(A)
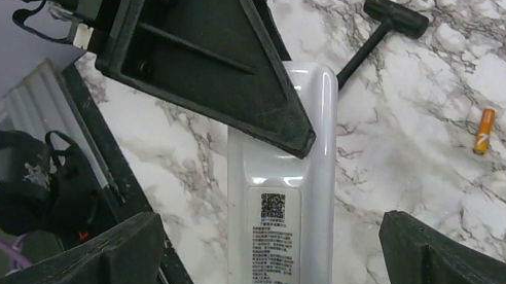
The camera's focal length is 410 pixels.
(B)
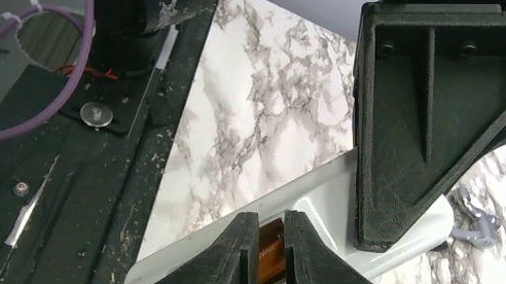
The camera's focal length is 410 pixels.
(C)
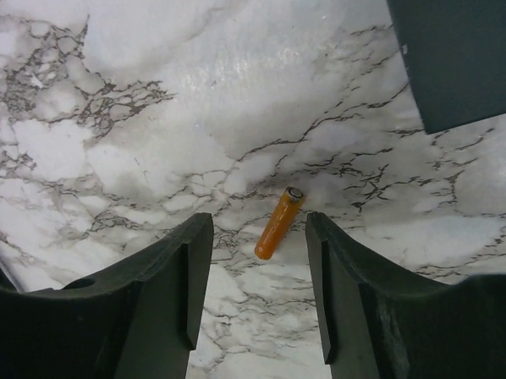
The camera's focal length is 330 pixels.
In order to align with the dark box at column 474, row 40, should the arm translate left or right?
Right!
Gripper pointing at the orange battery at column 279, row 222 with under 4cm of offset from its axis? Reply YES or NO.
YES
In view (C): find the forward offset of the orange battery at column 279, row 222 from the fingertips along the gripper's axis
0.8cm forward.
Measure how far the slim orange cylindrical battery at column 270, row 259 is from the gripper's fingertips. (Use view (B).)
I'd put it at 1.4cm.
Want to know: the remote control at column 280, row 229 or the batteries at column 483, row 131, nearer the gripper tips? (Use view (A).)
The remote control — that one's closer.
